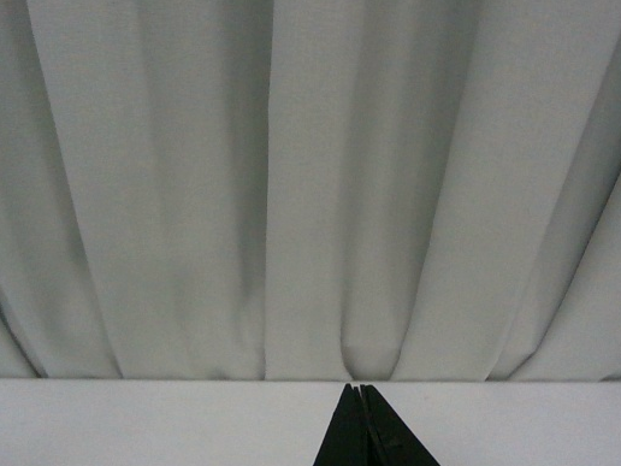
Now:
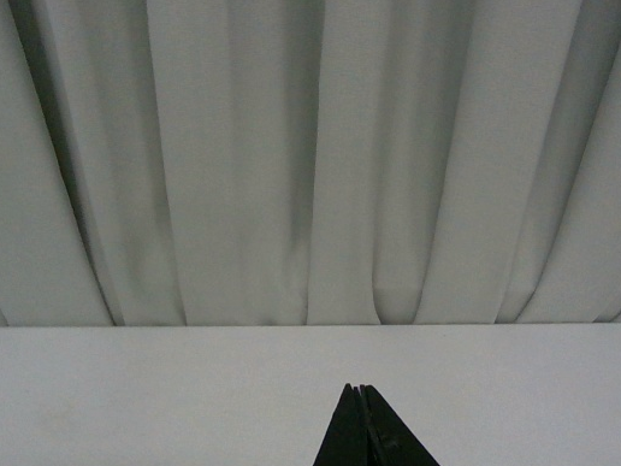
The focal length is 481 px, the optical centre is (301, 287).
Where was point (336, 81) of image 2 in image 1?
[289, 106]
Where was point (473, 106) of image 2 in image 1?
[472, 143]
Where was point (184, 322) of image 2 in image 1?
[119, 374]
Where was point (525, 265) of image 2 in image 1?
[526, 323]
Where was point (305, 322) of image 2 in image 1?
[262, 377]
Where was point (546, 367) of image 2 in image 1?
[546, 446]
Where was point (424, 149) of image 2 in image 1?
[407, 190]
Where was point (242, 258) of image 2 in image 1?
[181, 310]
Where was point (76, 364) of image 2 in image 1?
out of view
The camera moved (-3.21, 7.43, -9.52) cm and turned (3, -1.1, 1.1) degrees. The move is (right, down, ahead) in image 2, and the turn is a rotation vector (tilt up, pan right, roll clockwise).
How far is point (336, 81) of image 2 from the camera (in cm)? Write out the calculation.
Match in image 1: (289, 106)
Lens distortion: small
Corrected for the turn = (289, 106) rotated by (-3, 1.1, -1.1) degrees = (295, 134)
Parallax in y = 134 - 81 = 53 px
Pixels from centre = 134 - 287 = -153 px
Depth = (focal length * move down - pixels from centre * move ahead) / parallax = (481 * 7.43 - (-153) * (-9.52)) / 53 = (3573.83 - 1456.56) / 53 = 2117.27 / 53 = 39.9 cm
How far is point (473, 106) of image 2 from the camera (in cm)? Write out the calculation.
Match in image 1: (472, 143)
Lens distortion: small
Corrected for the turn = (472, 143) rotated by (-3, 1.1, -1.1) degrees = (477, 166)
Parallax in y = 166 - 106 = 60 px
Pixels from centre = 166 - 287 = -121 px
Depth = (focal length * move down - pixels from centre * move ahead) / parallax = (481 * 7.43 - (-121) * (-9.52)) / 60 = (3573.83 - 1151.92) / 60 = 2421.91 / 60 = 40.4 cm
